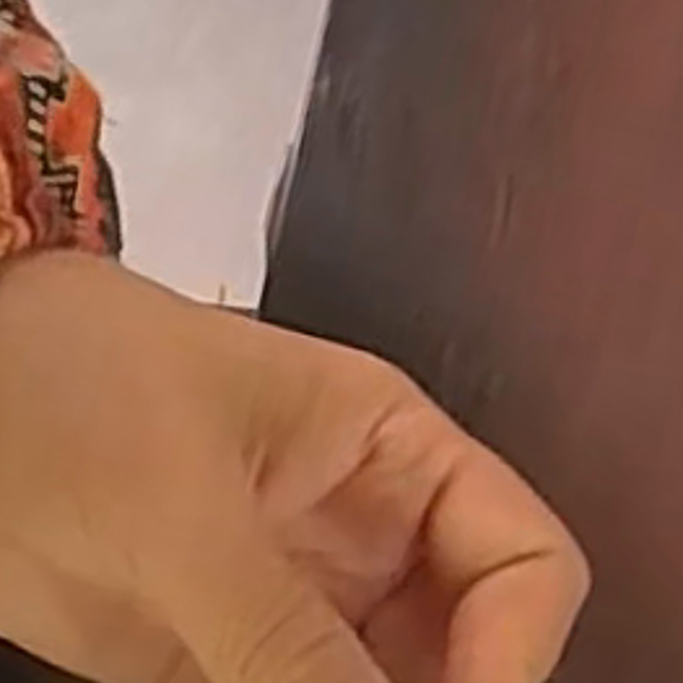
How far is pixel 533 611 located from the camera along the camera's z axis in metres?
0.244

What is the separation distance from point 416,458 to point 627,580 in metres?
0.088

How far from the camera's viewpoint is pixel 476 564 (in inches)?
9.84

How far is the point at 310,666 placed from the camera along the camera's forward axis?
232 millimetres

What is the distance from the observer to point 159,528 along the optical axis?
0.232 meters

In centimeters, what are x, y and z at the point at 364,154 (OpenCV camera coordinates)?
(0.6, -4.4, 36.0)

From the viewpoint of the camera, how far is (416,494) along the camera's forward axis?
0.835 ft

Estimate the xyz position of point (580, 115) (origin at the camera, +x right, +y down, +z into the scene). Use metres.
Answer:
(0.058, -0.055, 0.368)

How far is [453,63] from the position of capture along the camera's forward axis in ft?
1.217

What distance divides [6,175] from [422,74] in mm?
137

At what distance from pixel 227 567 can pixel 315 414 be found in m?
0.033

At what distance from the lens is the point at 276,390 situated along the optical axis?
0.831 feet

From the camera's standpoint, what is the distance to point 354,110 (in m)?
0.366

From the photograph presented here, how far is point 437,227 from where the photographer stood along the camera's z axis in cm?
35.3

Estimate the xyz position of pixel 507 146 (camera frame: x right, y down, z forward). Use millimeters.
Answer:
(40, -46, 363)
